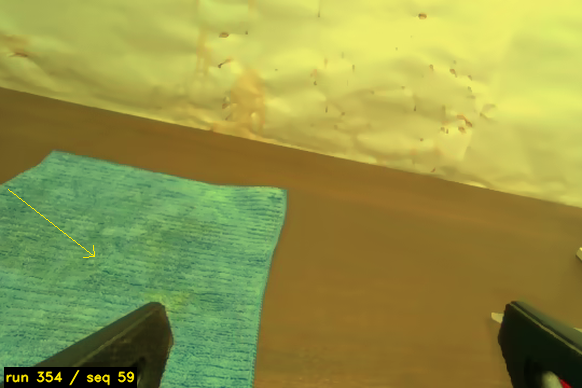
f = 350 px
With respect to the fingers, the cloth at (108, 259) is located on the left.
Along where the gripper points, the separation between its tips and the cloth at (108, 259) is 7 in.
